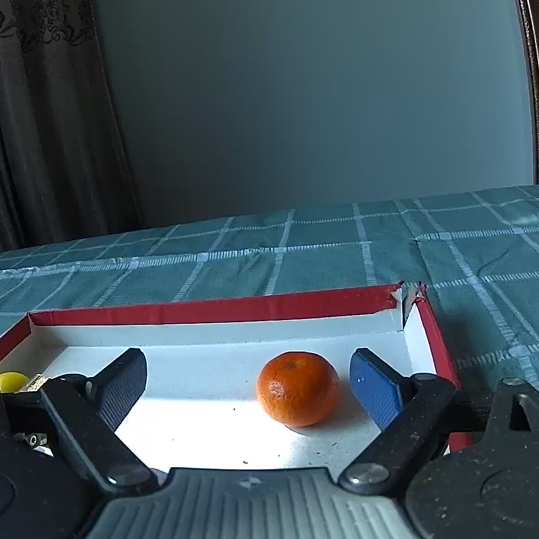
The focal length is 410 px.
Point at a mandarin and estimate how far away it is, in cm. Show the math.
Position in the image: (296, 387)
Opposite edges: (256, 389), (339, 389)
Size in pixels = 339 − 256 = 83 px
Actual size ≈ 4.4 cm
Depth = focal length × actual size / size in pixels = 410 × 4.4 / 83 = 21.7 cm
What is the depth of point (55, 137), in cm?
110.7
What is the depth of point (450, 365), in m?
0.174
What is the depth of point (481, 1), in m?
0.702
